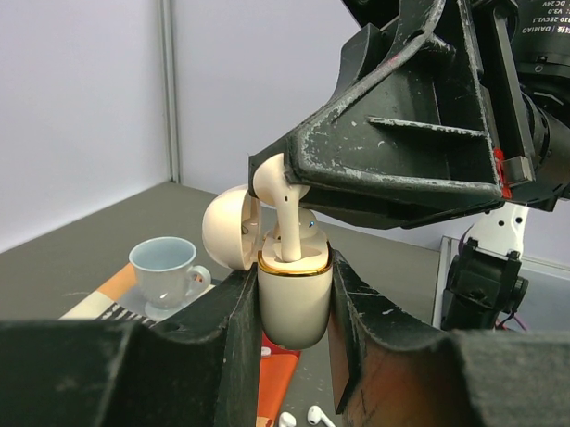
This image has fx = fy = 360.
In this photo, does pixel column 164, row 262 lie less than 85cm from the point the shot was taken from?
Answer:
Yes.
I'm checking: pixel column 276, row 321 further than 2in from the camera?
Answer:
Yes.
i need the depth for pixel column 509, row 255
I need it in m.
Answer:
Around 0.428m.
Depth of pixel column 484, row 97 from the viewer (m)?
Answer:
Around 0.138m.
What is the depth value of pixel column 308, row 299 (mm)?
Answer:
Around 102mm.
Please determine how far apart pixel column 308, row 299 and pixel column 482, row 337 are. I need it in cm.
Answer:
Around 7.2cm.
